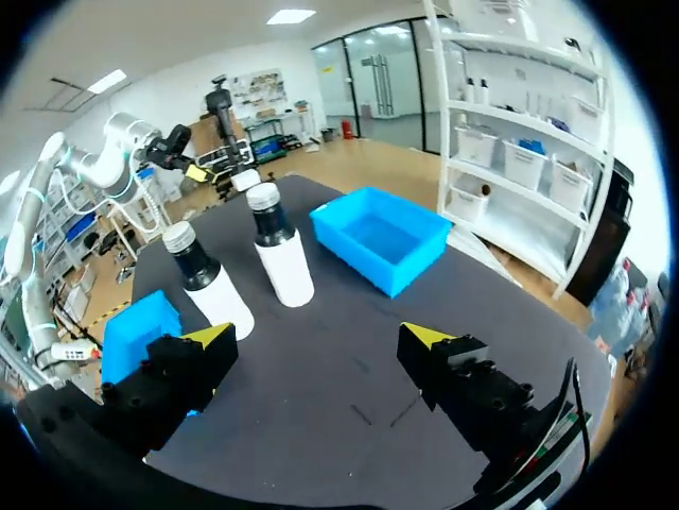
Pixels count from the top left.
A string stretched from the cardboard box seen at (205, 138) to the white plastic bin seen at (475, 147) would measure 391 cm.
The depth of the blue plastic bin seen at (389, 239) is 45 cm.
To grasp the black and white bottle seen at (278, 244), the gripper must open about 6 cm.
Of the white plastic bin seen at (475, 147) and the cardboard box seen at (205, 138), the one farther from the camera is the cardboard box.
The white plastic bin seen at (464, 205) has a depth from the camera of 134 cm.
